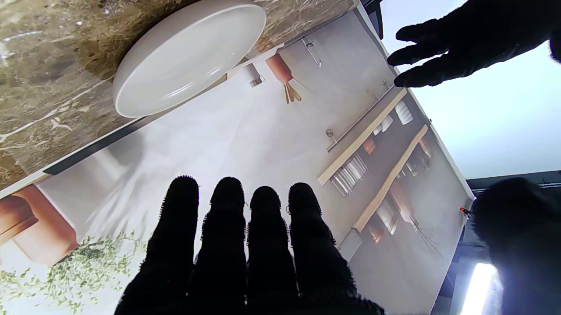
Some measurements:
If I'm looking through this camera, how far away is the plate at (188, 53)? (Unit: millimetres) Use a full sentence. The distance from the camera to the plate at (188, 53) is 341 millimetres.
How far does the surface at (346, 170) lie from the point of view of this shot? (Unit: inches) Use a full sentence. The estimated depth of the surface at (346, 170) from the camera is 31.3 inches.
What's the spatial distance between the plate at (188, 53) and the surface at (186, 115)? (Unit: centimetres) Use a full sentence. Between the plate at (188, 53) and the surface at (186, 115), the distance is 33.8 centimetres.
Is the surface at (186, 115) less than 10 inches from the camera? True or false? false
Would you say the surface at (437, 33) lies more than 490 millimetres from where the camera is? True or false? false
